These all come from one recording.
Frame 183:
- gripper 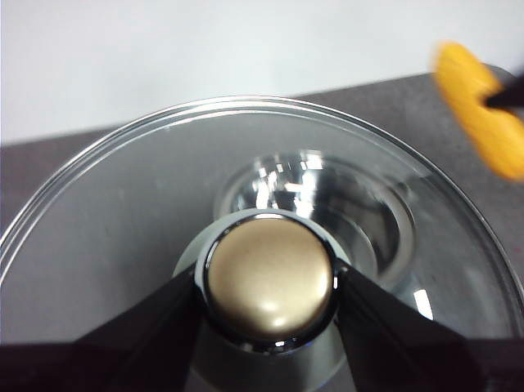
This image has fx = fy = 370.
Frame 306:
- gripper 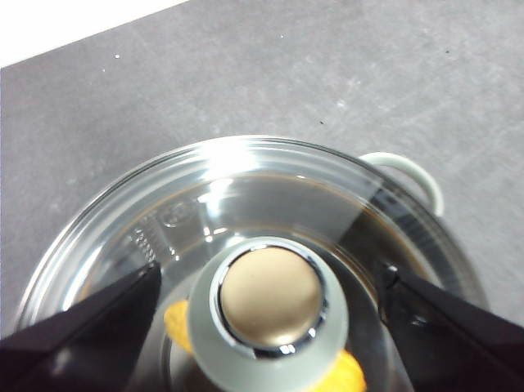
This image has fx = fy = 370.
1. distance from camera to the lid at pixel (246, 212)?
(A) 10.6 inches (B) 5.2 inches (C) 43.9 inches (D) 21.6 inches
A
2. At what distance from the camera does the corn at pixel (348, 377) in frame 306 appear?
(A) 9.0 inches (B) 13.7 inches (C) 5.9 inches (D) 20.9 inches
A
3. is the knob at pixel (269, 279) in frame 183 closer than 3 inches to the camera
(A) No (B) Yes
A
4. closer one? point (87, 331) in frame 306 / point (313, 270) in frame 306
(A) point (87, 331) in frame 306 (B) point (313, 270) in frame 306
A
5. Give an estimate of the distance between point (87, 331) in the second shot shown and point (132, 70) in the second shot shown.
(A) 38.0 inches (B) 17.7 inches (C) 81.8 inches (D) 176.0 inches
B
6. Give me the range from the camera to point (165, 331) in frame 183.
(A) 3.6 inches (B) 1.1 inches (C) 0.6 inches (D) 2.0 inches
A
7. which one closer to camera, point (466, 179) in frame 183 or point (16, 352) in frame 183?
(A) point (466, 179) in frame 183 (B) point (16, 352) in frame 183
B
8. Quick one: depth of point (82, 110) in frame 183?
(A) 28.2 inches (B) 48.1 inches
A
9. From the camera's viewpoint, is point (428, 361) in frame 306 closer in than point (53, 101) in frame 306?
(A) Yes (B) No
A
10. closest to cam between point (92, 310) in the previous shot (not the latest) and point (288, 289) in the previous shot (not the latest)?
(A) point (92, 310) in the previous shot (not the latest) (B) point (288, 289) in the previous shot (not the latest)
B
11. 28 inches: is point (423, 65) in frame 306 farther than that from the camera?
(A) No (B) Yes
A
